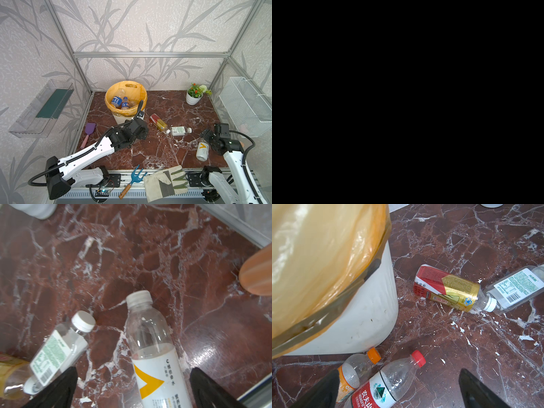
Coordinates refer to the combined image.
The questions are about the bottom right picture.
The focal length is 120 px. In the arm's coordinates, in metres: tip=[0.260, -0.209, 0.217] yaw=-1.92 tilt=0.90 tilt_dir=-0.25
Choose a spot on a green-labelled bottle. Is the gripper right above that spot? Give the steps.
Green-labelled bottle: at (520, 286)
Spot straight below the gripper: (408, 370)
Gap right in the image ≈ 0.262 m
Gap up in the image ≈ 0.158 m
Image right, in the arm's axes = (cos(yaw), sin(yaw)) = (cos(-1.92), sin(-1.92)) = (-0.342, -0.940)
Image up, in the arm's axes = (-sin(yaw), cos(yaw)) = (0.940, -0.342)
Move = gap right × image right + gap up × image up = 0.262 × (-0.342, -0.940) + 0.158 × (0.940, -0.342) = (0.059, -0.300) m
Goal = tip + move = (0.260, -0.209) + (0.059, -0.300) = (0.319, -0.509) m
Length of the move = √(0.059² + (-0.300)²) = 0.306 m
Lined up (within 0.02 m)? 0.306 ≥ 0.02, so no
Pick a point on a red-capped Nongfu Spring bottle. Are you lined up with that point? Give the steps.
Red-capped Nongfu Spring bottle: at (385, 385)
Spot straight below the gripper: (408, 370)
Gap right in the image ≈ -0.043 m
Gap up in the image ≈ -0.022 m
Image right, in the arm's axes = (cos(yaw), sin(yaw)) = (cos(-1.92), sin(-1.92)) = (-0.342, -0.940)
Image up, in the arm's axes = (-sin(yaw), cos(yaw)) = (0.940, -0.342)
Move = gap right × image right + gap up × image up = -0.043 × (-0.342, -0.940) + (-0.022) × (0.940, -0.342) = (-0.006, 0.048) m
Goal = tip + move = (0.260, -0.209) + (-0.006, 0.048) = (0.254, -0.161) m
Length of the move = √((-0.006)² + 0.048²) = 0.048 m
Lined up (within 0.02 m)? 0.048 ≥ 0.02, so no
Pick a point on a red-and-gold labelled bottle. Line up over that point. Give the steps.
Red-and-gold labelled bottle: at (446, 288)
Spot straight below the gripper: (408, 370)
Gap right in the image ≈ 0.093 m
Gap up in the image ≈ 0.154 m
Image right, in the arm's axes = (cos(yaw), sin(yaw)) = (cos(-1.92), sin(-1.92)) = (-0.342, -0.940)
Image up, in the arm's axes = (-sin(yaw), cos(yaw)) = (0.940, -0.342)
Move = gap right × image right + gap up × image up = 0.093 × (-0.342, -0.940) + 0.154 × (0.940, -0.342) = (0.113, -0.140) m
Goal = tip + move = (0.260, -0.209) + (0.113, -0.140) = (0.373, -0.349) m
Length of the move = √(0.113² + (-0.140)²) = 0.180 m
Already lined up (within 0.02 m)? 0.180 ≥ 0.02, so no
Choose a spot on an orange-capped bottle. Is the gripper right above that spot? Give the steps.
Orange-capped bottle: at (356, 368)
Spot straight below the gripper: (408, 370)
Gap right in the image ≈ -0.107 m
Gap up in the image ≈ 0.005 m
Image right, in the arm's axes = (cos(yaw), sin(yaw)) = (cos(-1.92), sin(-1.92)) = (-0.342, -0.940)
Image up, in the arm's axes = (-sin(yaw), cos(yaw)) = (0.940, -0.342)
Move = gap right × image right + gap up × image up = -0.107 × (-0.342, -0.940) + 0.005 × (0.940, -0.342) = (0.041, 0.099) m
Goal = tip + move = (0.260, -0.209) + (0.041, 0.099) = (0.301, -0.110) m
Length of the move = √(0.041² + 0.099²) = 0.107 m
Lined up (within 0.02 m)? 0.107 ≥ 0.02, so no
